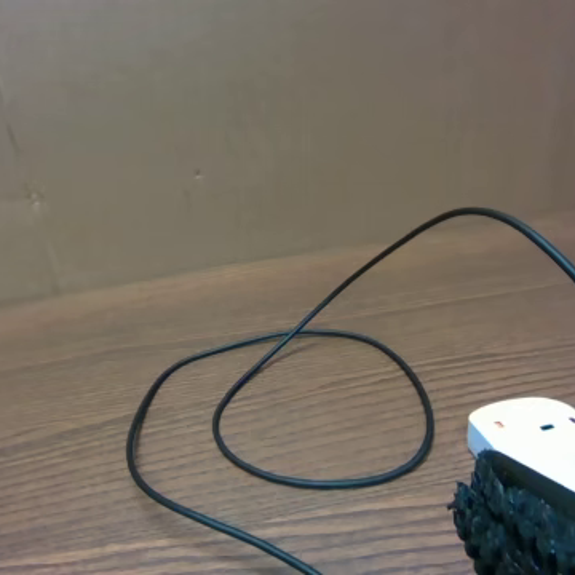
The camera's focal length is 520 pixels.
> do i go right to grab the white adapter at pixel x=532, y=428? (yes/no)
yes
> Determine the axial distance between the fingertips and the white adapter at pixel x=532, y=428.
16.7 centimeters
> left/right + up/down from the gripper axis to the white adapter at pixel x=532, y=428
right 18.1 centimeters, down 12.9 centimeters
